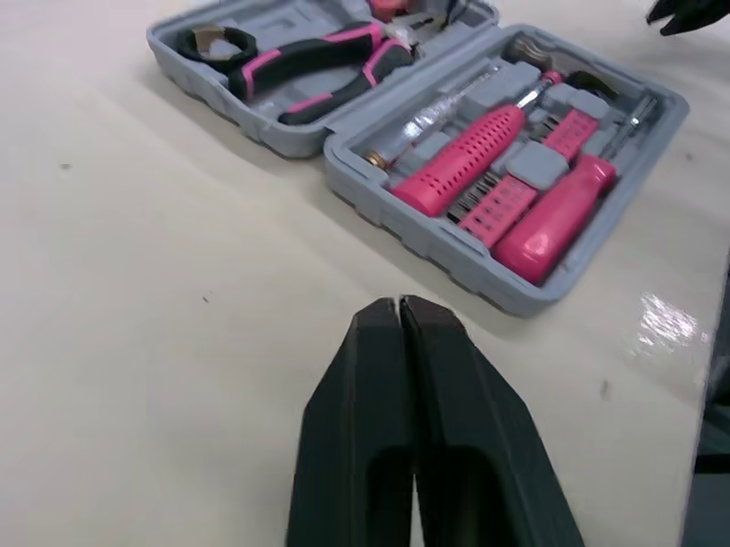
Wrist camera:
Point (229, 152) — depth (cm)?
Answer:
21.2cm
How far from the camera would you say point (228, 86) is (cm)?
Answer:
21.7cm
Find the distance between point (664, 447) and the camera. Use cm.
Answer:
15.7cm
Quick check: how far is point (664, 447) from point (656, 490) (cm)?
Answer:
1.7cm
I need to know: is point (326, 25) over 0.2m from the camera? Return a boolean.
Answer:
true
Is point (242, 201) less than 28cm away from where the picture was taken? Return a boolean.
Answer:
true
